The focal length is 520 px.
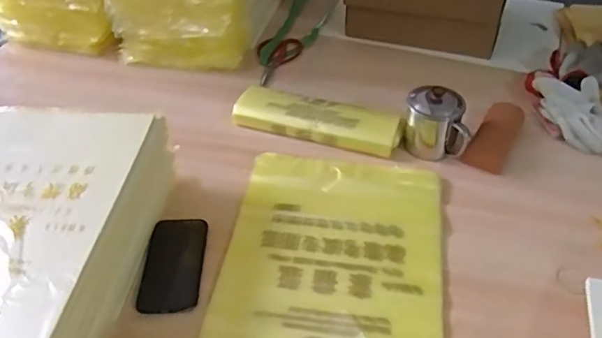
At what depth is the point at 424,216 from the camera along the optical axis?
77.9 centimetres

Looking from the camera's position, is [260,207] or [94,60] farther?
[94,60]

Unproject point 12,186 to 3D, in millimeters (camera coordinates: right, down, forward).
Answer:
(-352, 21, 632)

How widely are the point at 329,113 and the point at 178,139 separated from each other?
278 mm

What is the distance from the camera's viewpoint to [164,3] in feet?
3.372

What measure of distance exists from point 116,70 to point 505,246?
86.2 cm

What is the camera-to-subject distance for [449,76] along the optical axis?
106.9cm

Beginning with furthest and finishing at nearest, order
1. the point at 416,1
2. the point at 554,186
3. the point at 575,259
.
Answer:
the point at 416,1 → the point at 554,186 → the point at 575,259

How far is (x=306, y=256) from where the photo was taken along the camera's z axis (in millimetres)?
725

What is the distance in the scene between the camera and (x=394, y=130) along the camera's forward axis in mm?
901

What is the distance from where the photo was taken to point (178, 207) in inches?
31.19

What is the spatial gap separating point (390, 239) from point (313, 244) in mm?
111

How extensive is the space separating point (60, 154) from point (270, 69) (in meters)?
0.533

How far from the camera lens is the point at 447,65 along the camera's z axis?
1086 mm

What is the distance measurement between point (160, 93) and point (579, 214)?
80.2 cm

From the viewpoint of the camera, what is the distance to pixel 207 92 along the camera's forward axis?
1031 millimetres

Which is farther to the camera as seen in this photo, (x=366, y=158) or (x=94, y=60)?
(x=94, y=60)

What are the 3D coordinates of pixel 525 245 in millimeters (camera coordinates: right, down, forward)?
(327, 111, 752)

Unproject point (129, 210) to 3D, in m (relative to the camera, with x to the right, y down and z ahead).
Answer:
(-0.221, 0.054, 0.666)

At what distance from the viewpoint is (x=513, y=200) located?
818 mm

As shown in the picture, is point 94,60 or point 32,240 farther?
point 94,60

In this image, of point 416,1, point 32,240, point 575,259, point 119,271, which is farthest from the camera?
point 416,1

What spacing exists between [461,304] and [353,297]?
14.2 centimetres
